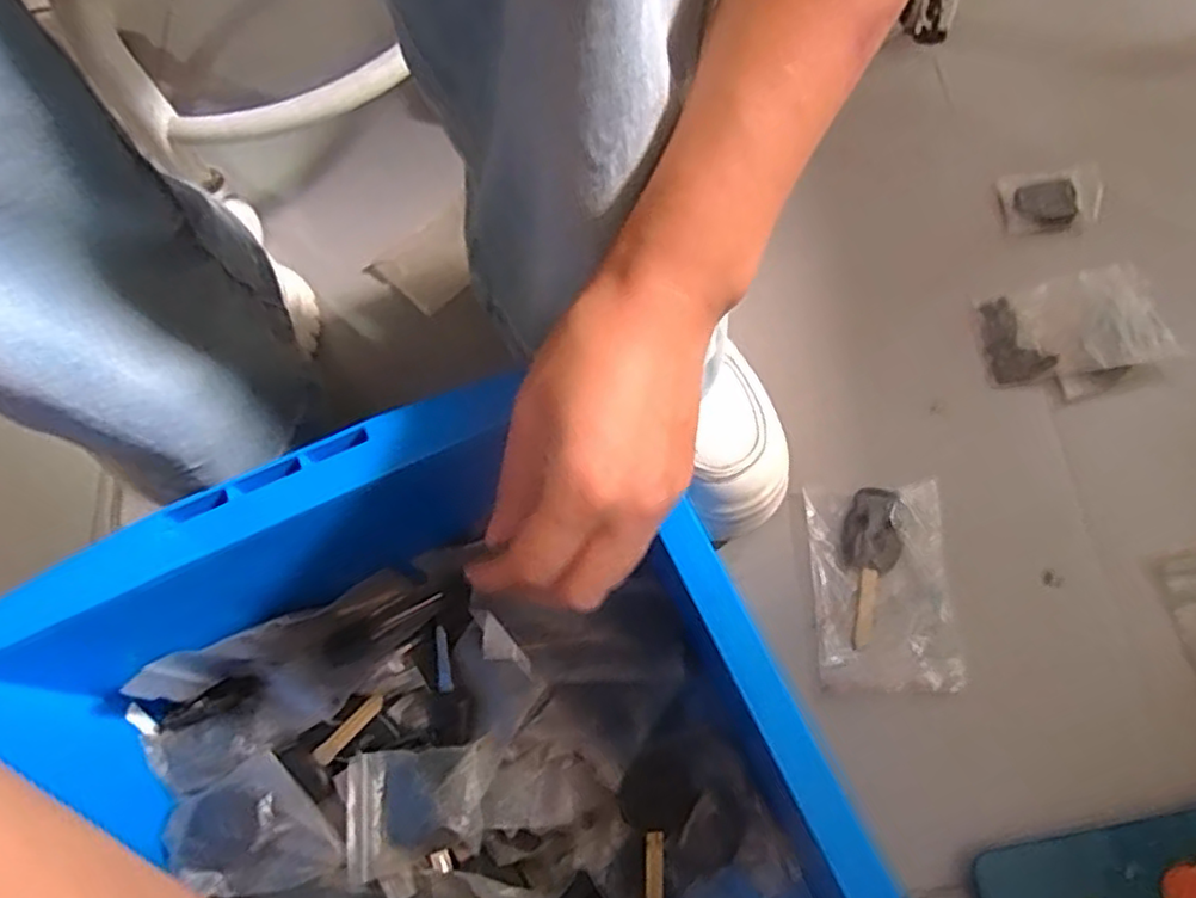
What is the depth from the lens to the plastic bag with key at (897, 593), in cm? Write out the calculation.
Edge pixels: (885, 488), (885, 692)
True size across the line of sight ≈ 11.5 cm
Size in the image = 692 − 488 = 204 px
Focal length ≈ 770 px
Depth = focal length × true size ÷ size in the image = 770 × 11.5 ÷ 204 = 43.4 cm
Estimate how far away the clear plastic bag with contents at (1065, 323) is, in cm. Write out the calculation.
Edge pixels: (983, 362), (1158, 310)
True size across the line of sight ≈ 11.5 cm
Size in the image = √((1158 − 983)² + (362 − 310)²) = 183 px
Depth = focal length × true size ÷ size in the image = 770 × 11.5 ÷ 183 = 48.4 cm
